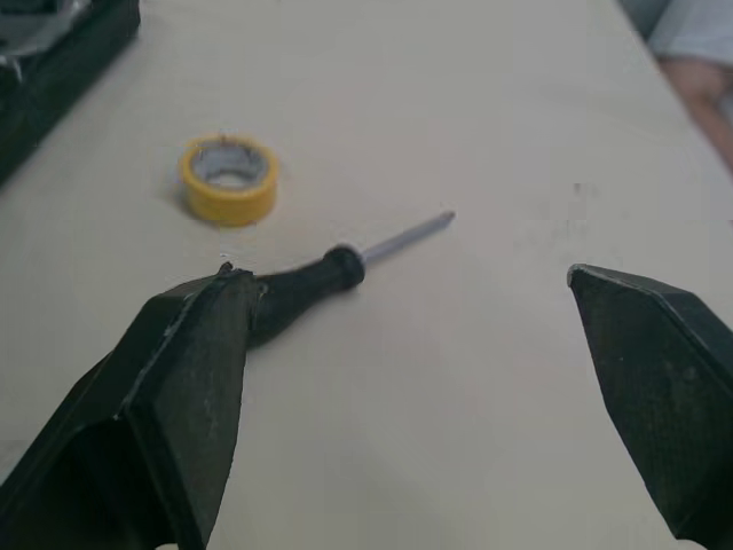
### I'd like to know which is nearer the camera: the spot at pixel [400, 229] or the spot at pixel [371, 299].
the spot at pixel [371, 299]

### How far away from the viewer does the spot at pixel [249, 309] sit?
around 96 millimetres

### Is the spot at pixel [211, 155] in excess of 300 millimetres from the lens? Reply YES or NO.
NO

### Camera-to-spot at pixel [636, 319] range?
around 74 millimetres

